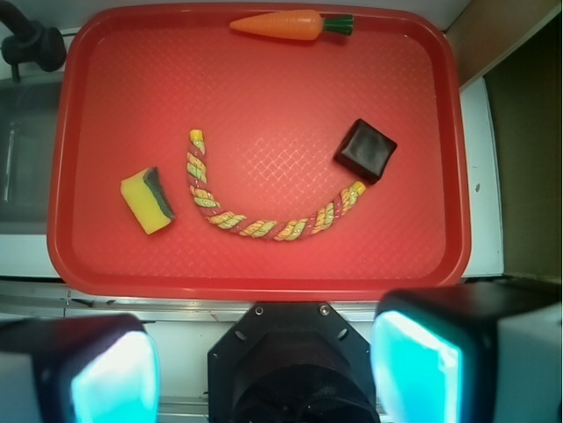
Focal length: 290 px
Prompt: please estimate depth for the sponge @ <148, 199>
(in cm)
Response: 25.3

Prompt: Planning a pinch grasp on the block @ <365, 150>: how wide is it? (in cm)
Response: 4.7

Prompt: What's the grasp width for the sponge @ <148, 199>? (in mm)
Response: 31

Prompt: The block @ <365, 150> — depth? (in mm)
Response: 275

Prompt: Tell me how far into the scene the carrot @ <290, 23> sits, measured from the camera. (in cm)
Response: 29.3

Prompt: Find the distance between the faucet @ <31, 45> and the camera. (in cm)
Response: 27.6

